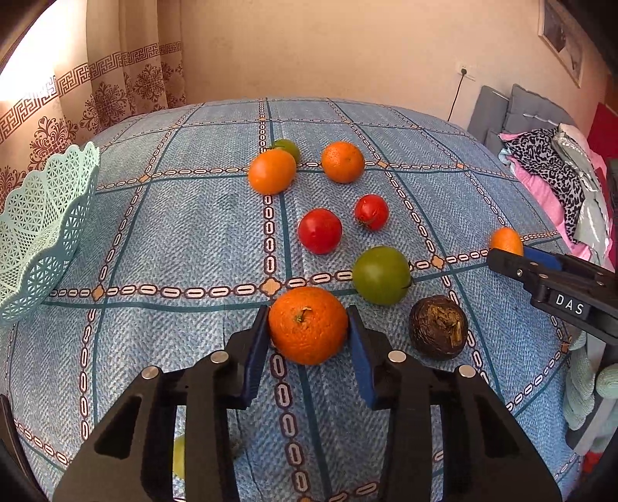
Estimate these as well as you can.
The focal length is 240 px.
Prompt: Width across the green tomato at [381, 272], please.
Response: around 0.033 m

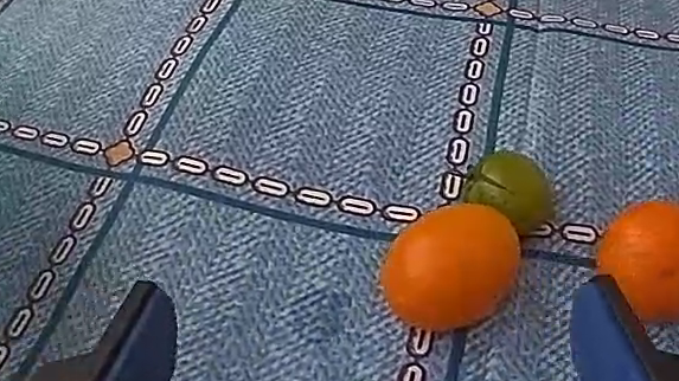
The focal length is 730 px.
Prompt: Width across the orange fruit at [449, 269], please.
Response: around 0.043 m

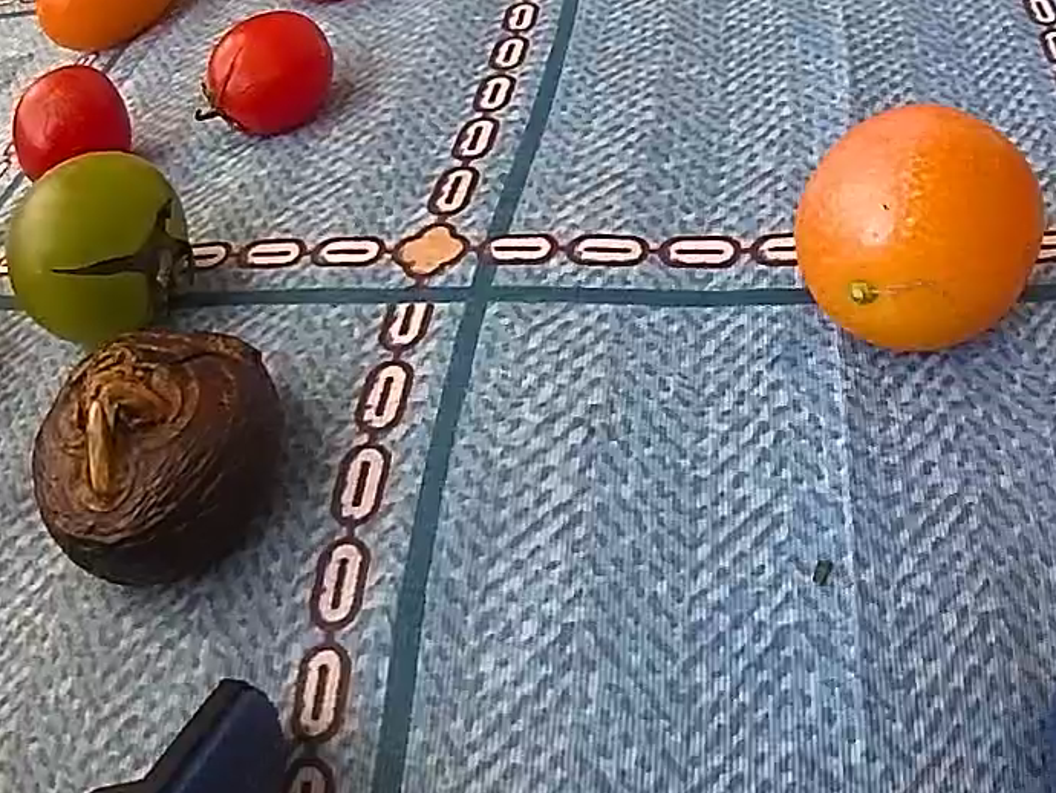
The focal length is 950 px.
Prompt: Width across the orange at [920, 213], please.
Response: around 0.035 m

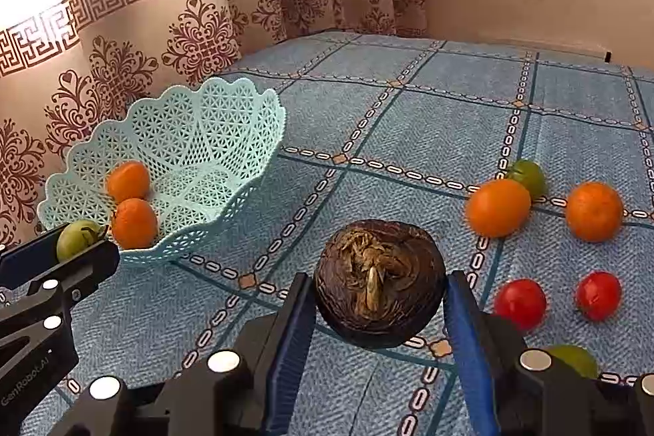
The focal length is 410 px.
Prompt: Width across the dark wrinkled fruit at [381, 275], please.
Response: around 0.037 m

